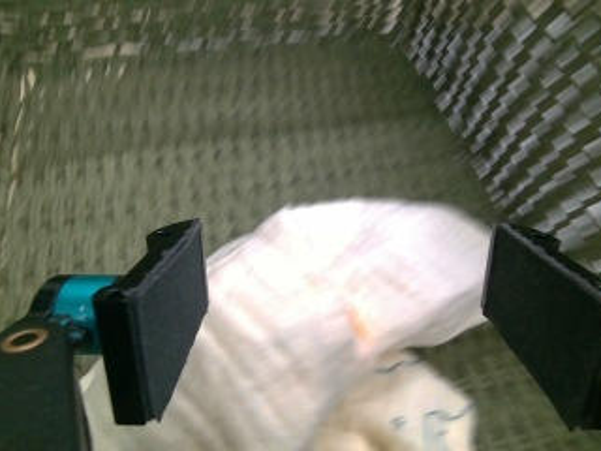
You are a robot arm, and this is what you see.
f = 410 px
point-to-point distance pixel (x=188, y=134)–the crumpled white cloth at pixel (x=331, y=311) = 130 millimeters
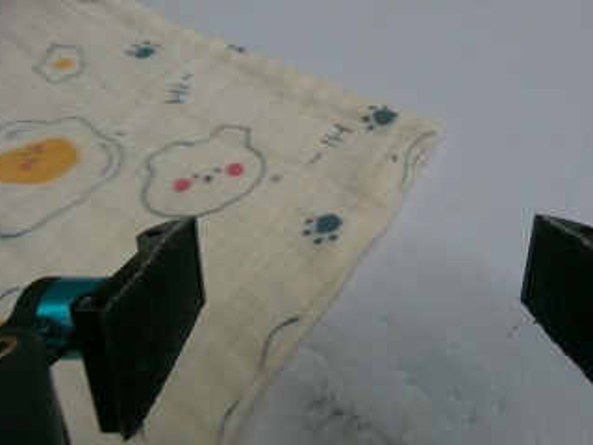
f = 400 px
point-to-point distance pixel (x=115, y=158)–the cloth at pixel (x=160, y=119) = 30 millimeters
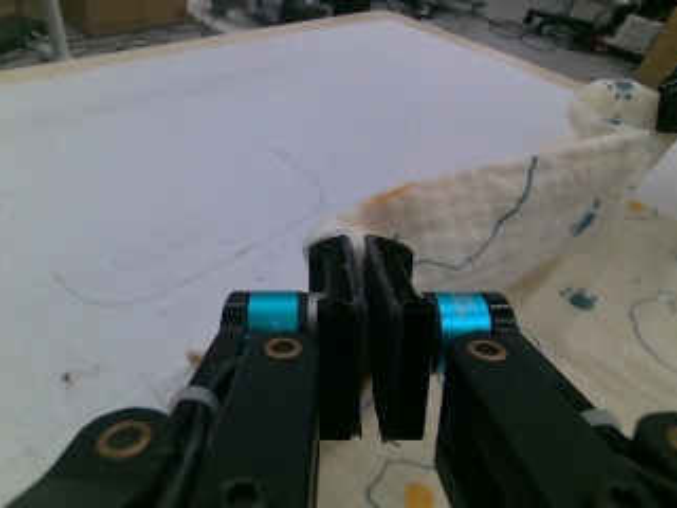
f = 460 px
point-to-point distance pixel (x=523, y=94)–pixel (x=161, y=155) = 334 millimeters
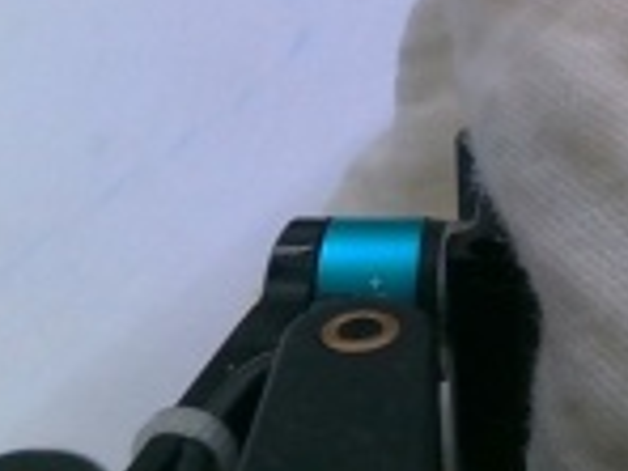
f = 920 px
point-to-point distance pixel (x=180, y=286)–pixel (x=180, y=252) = 9 millimeters
